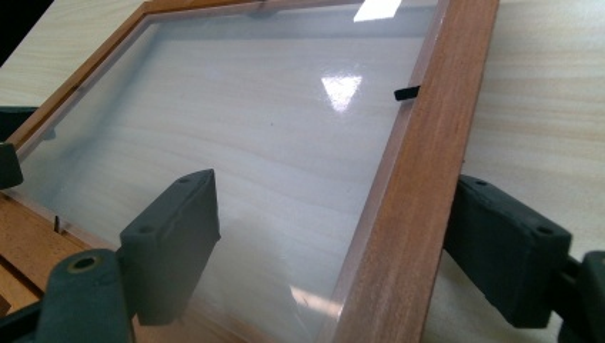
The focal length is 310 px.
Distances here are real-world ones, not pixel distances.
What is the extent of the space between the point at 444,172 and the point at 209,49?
0.656 ft

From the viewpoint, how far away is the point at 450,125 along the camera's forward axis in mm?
82

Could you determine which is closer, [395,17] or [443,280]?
[443,280]

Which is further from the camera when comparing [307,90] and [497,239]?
[307,90]

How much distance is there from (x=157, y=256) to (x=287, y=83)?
0.441ft

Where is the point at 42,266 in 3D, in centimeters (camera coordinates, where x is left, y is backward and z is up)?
(9.2, -10.9, -3.4)

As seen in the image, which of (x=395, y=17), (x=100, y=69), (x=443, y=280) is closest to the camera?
(x=443, y=280)

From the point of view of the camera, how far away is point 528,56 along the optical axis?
0.131m

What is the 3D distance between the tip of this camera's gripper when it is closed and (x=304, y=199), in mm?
33

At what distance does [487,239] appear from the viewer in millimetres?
71

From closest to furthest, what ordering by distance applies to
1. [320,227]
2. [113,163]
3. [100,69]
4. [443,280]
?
[443,280] → [320,227] → [113,163] → [100,69]

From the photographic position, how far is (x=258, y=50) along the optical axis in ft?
0.658

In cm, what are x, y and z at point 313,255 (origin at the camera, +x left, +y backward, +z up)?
(-0.5, -13.1, -3.5)

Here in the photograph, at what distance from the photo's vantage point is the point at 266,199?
0.497 feet

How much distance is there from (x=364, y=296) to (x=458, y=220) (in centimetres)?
3.2

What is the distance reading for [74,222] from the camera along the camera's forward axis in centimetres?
19.8

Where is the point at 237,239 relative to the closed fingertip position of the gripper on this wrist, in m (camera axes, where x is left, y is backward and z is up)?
(0.040, -0.036, -0.026)

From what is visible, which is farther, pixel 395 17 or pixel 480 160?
pixel 395 17

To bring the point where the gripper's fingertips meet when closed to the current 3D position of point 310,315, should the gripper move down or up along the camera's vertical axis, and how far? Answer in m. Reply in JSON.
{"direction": "down", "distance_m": 0.041}

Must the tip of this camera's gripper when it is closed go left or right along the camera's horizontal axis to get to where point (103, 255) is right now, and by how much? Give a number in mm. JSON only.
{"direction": "left", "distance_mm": 50}

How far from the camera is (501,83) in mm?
130

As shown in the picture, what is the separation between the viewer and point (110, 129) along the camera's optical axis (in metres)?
0.229

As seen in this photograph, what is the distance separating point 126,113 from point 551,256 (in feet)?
0.834

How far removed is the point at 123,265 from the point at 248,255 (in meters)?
0.079

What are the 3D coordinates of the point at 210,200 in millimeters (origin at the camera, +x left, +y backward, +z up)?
(28, -94, -9)

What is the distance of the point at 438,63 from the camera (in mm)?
94

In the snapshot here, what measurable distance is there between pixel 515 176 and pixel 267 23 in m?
0.173
